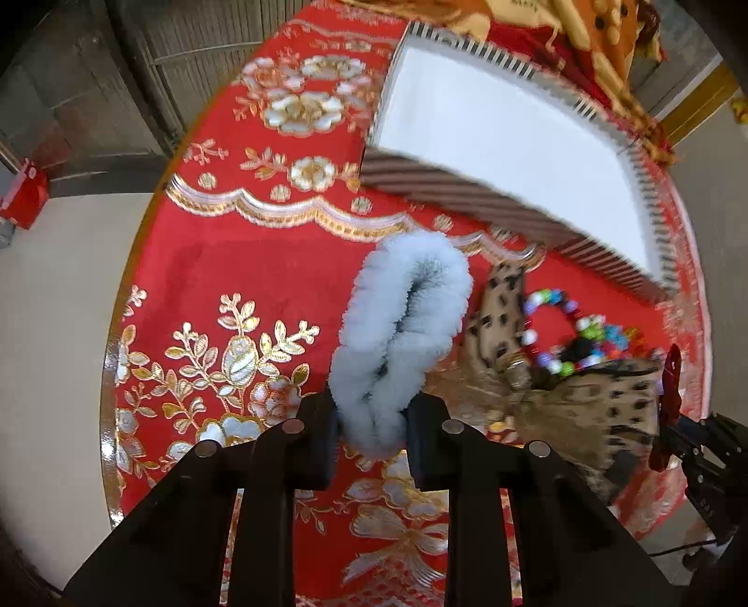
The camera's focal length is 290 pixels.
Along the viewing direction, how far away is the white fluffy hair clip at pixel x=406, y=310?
Approximately 10.6 cm.

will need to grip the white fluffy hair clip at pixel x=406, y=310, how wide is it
Somewhere near 4.0 cm.

